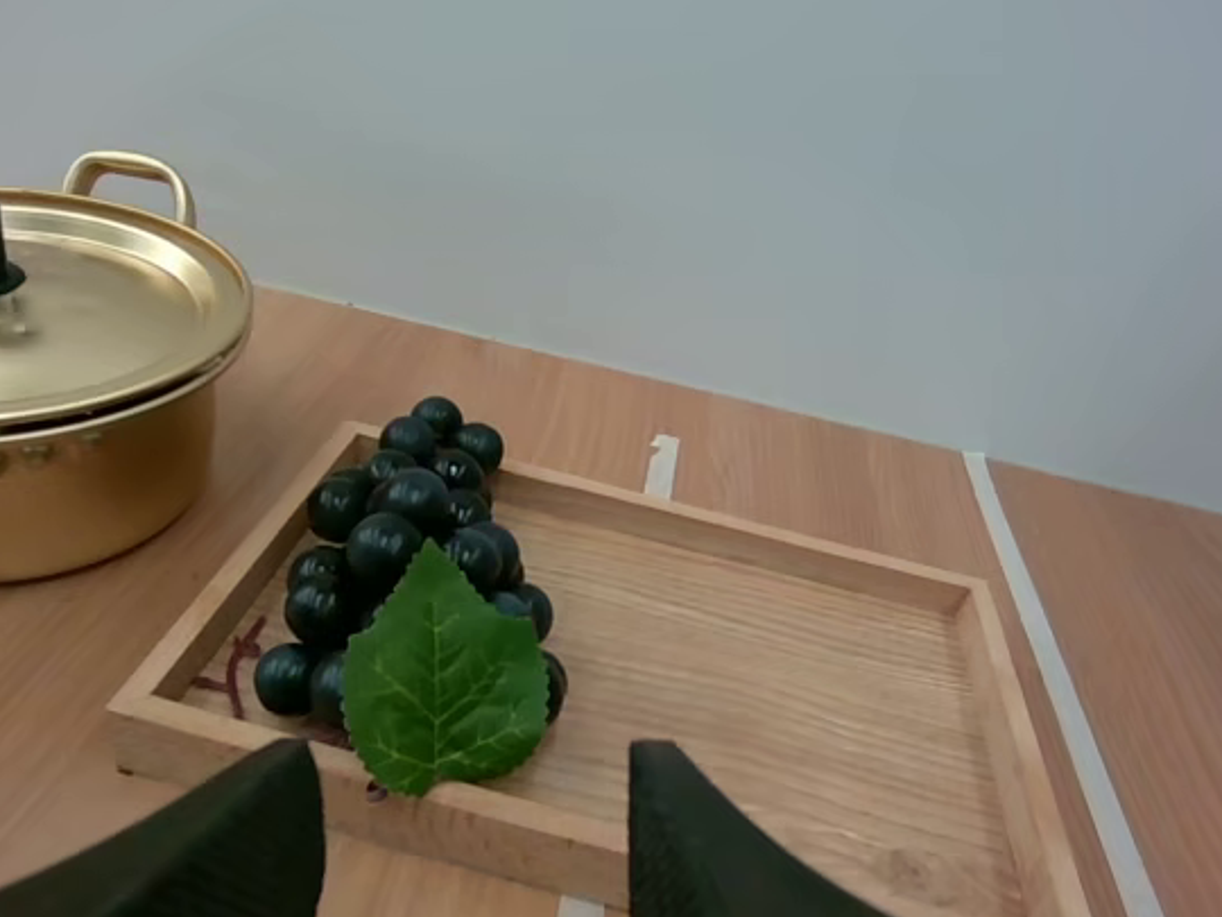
**From the camera, how far is the wooden tray? No need to be exact. Reply in plain English.**
The image puts the wooden tray at a depth of 305 millimetres.

**Calculate the distance from the green leaf at [437, 673] to the pot at [28, 420]. No need to be exact. Reply in plain English.**
The distance from the green leaf to the pot is 134 millimetres.

**What's the actual width across the green leaf? No need to be exact. Reply in plain English.**
The green leaf is roughly 54 millimetres across.

